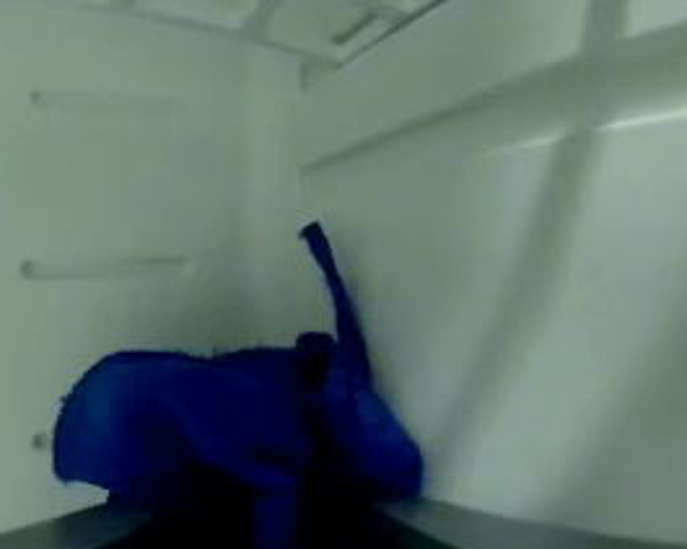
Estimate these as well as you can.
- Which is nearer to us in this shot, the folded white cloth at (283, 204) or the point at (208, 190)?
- I can't tell, because I don't see any folded white cloth.
- Please identify which of the point at (167, 369) and the point at (307, 133) is nearest the camera.
- the point at (167, 369)
